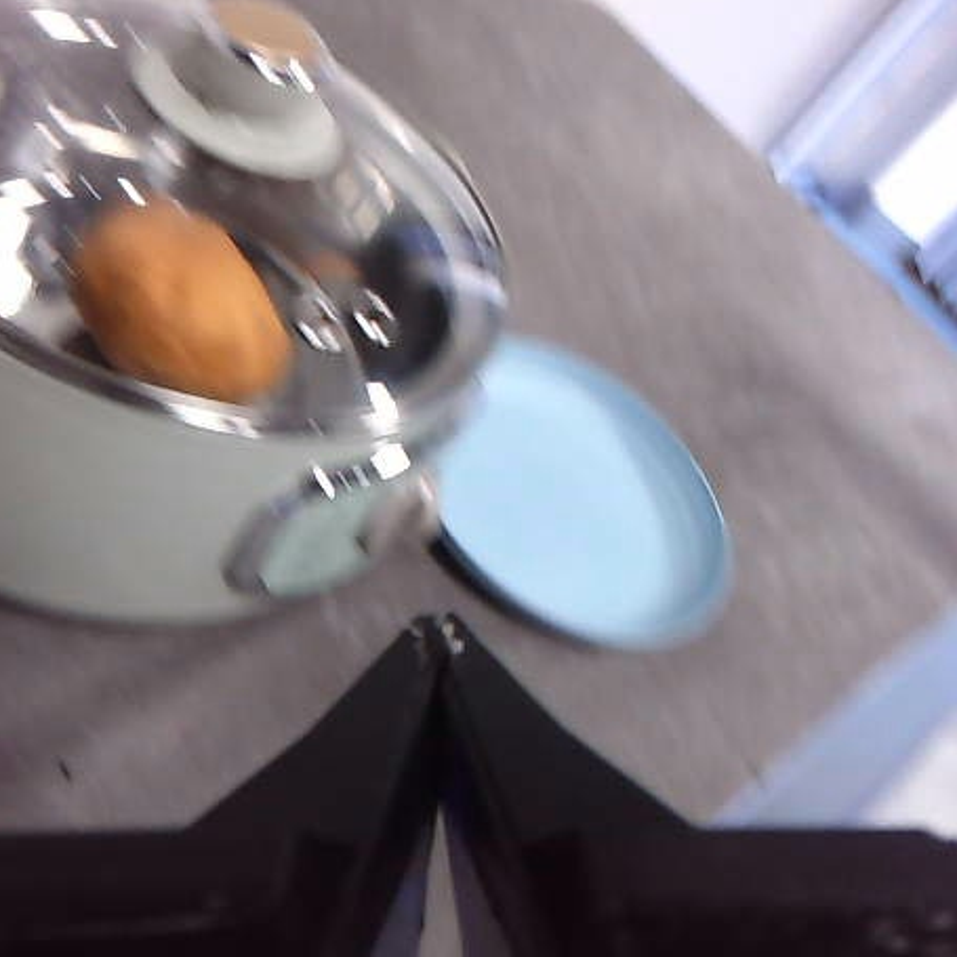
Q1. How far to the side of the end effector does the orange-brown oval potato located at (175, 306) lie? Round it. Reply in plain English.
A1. 9 cm to the left, roughly.

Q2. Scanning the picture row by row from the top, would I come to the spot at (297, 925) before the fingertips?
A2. No.

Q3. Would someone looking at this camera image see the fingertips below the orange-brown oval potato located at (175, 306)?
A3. Yes.

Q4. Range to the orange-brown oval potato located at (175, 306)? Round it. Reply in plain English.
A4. Roughly 34 cm from the viewpoint.

